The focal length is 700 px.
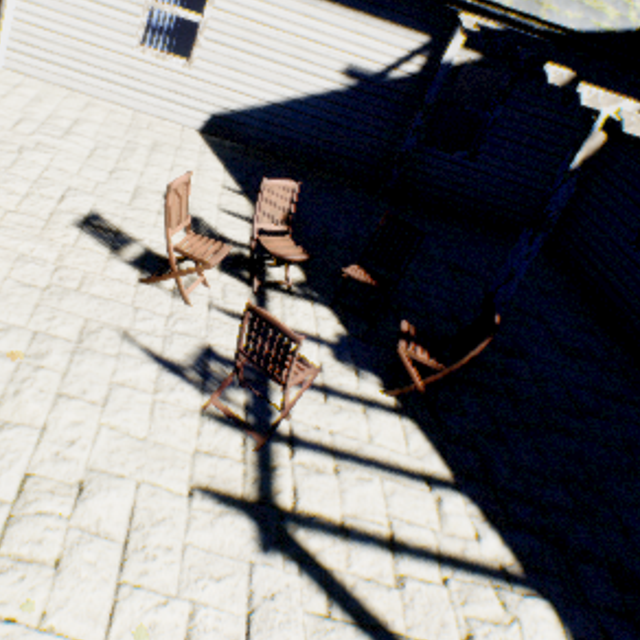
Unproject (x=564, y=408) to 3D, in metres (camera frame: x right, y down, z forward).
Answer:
(2.56, 0.87, 8.35)

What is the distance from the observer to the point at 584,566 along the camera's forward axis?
6.32 metres

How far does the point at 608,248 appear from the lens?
11.5 metres

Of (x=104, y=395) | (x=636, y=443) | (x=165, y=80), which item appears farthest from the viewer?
(x=165, y=80)

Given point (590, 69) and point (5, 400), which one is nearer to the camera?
point (5, 400)

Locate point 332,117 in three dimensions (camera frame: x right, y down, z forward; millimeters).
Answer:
(168, -3419, 11459)

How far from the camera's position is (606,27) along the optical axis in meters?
11.0

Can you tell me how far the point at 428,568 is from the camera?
18.3ft

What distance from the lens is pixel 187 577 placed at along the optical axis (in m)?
4.61

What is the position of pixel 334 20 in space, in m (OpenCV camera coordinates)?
(0.21, -4.73, 10.58)

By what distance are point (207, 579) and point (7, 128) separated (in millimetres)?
6785

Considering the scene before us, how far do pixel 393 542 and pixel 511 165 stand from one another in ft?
27.4

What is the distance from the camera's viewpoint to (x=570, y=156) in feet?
22.9

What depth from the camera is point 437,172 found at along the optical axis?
40.0 ft

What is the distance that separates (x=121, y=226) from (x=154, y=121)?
392cm

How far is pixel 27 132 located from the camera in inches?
348

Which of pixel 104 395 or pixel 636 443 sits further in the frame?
pixel 636 443

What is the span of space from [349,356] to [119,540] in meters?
3.44

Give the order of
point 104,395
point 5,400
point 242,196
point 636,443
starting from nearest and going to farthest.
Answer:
1. point 5,400
2. point 104,395
3. point 636,443
4. point 242,196

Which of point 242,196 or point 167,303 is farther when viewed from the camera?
point 242,196

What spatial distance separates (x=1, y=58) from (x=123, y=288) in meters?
6.16

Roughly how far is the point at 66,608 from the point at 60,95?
861 cm

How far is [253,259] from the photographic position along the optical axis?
25.1 ft
